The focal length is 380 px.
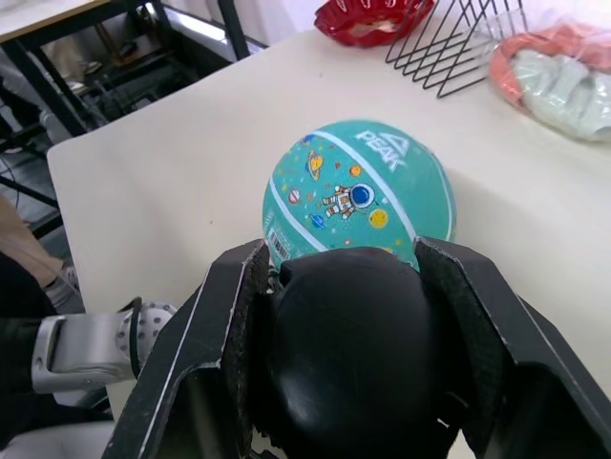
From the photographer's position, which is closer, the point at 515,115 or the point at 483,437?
the point at 483,437

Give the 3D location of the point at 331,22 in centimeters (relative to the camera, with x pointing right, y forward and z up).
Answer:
(5.7, 75.7, 41.9)

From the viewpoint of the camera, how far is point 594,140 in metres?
0.427

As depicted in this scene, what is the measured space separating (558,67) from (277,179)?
409 millimetres

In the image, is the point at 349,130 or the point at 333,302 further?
the point at 349,130

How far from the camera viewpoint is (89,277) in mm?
462

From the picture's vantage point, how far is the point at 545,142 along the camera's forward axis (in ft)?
1.502

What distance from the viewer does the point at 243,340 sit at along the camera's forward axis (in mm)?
68

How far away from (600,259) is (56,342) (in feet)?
1.619

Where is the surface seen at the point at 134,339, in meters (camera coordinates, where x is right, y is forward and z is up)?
(-0.136, 0.295, -0.090)

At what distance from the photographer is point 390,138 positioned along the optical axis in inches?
10.93

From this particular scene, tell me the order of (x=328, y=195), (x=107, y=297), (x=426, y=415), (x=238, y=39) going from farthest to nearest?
(x=238, y=39) > (x=107, y=297) > (x=328, y=195) > (x=426, y=415)

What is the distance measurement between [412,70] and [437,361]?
2.100 feet

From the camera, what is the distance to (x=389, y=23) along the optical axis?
694 mm

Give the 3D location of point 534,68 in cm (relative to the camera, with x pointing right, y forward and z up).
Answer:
(29.9, 47.4, 20.6)

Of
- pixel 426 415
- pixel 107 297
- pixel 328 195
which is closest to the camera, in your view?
pixel 426 415

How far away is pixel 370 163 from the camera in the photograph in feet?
0.875

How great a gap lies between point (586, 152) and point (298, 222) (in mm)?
384

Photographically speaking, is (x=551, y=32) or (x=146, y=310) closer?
(x=146, y=310)

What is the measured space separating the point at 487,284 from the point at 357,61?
26.81 inches

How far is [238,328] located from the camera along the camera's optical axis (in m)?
0.066

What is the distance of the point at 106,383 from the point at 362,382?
0.328 meters

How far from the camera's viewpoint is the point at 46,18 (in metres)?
1.119
